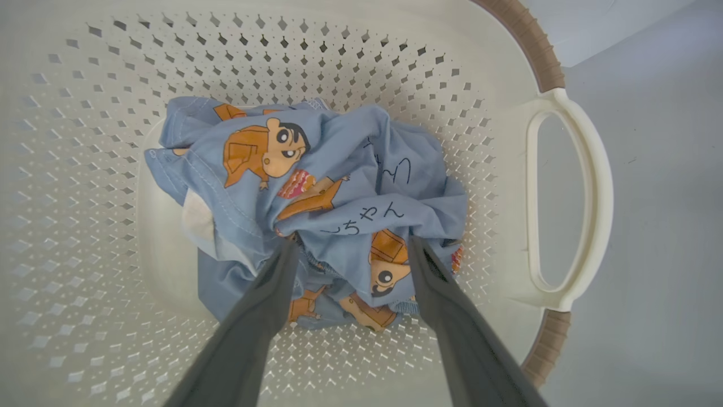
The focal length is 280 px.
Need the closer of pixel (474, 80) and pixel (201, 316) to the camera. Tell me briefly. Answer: It looks like pixel (474, 80) is nearer.
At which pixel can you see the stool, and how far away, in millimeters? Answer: I can't find the stool in this picture.
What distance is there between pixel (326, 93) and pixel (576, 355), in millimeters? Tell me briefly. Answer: They're about 377 mm apart.
